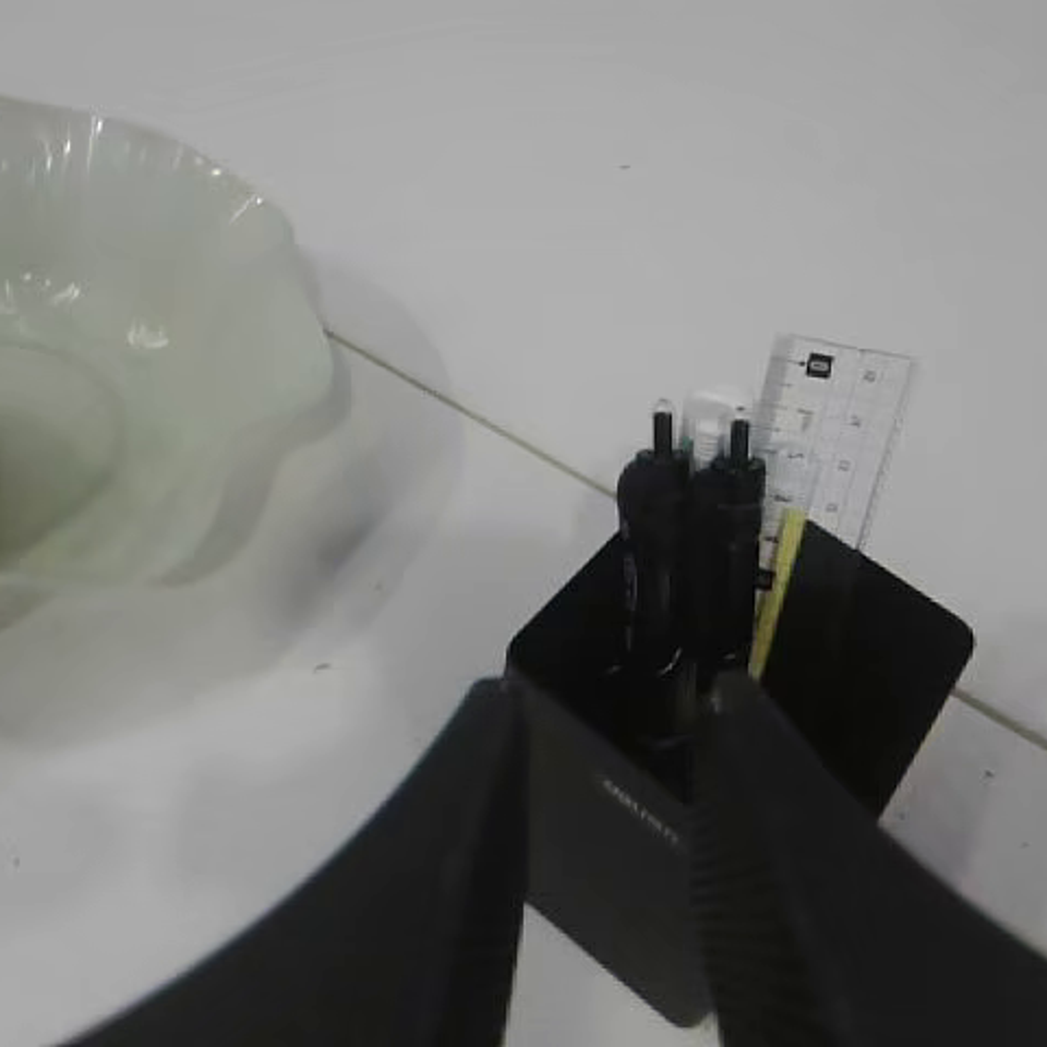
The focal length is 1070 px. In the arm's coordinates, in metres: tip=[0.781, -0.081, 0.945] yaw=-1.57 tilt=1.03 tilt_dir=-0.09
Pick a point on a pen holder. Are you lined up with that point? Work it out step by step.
Pen holder: at (609, 840)
Going straight down, the gripper lands at: (484, 987)
Offset right in the picture ~ 0.020 m
Offset up in the picture ~ 0.017 m
Picture right, in the arm's axes = (cos(yaw), sin(yaw)) = (cos(-1.57), sin(-1.57)) = (0.001, -1.000)
Picture up, in the arm's axes = (-sin(yaw), cos(yaw)) = (1.000, 0.001)
Move = offset right * picture right + offset up * picture up = 0.020 * (0.001, -1.000) + 0.017 * (1.000, 0.001) = (0.017, -0.020) m
New position = tip + move = (0.781, -0.081) + (0.017, -0.020) = (0.798, -0.101) m
Length of the move = sqrt(0.017**2 + (-0.020)**2) = 0.026 m
Lined up (within 0.02 m)? 0.026 >= 0.02, so no
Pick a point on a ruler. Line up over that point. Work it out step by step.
Ruler: at (832, 437)
Going straight down, the gripper lands at: (484, 987)
Offset right in the picture ~ 0.060 m
Offset up in the picture ~ 0.088 m
Picture right, in the arm's axes = (cos(yaw), sin(yaw)) = (cos(-1.57), sin(-1.57)) = (0.001, -1.000)
Picture up, in the arm's axes = (-sin(yaw), cos(yaw)) = (1.000, 0.001)
Move = offset right * picture right + offset up * picture up = 0.060 * (0.001, -1.000) + 0.088 * (1.000, 0.001) = (0.088, -0.060) m
New position = tip + move = (0.781, -0.081) + (0.088, -0.060) = (0.869, -0.141) m
Length of the move = sqrt(0.088**2 + (-0.060)**2) = 0.107 m
Lined up before the move (within 0.02 m)? 0.107 >= 0.02, so no
